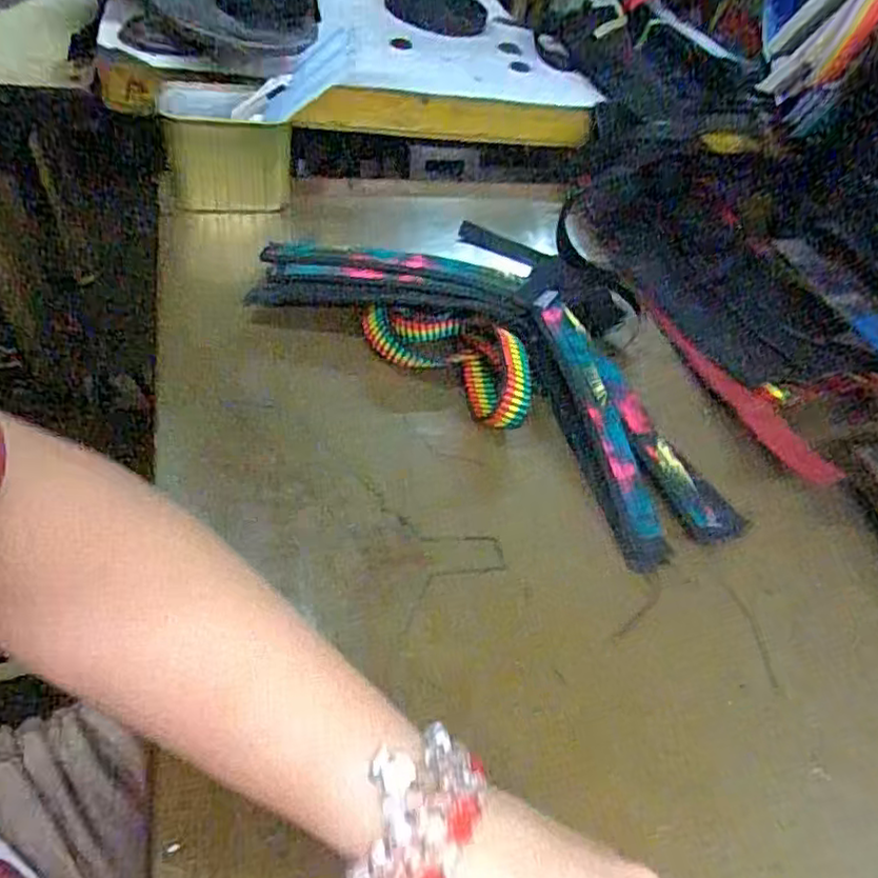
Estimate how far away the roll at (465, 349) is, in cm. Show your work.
Opposite edges: (365, 308), (528, 414)
True span ≈ 13.5 cm
Span in the image = √((528 − 365)² + (414 − 308)²) = 194 px
Focal length ≈ 690 px
Distance from the camera = focal length × true span / span in the image = 690 × 13.5 / 194 = 48.0 cm
